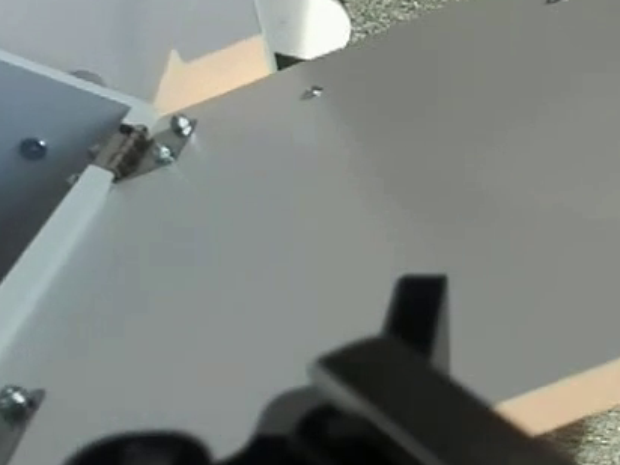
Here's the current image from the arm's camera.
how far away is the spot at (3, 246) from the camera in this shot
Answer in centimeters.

I'd say 49.7 centimeters.

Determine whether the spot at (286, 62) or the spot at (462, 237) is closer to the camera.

Going with the spot at (462, 237).

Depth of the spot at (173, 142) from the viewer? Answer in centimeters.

Its depth is about 43.8 centimeters.

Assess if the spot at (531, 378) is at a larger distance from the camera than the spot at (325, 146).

no

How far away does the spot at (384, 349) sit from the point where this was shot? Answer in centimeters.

11.6 centimeters, roughly.

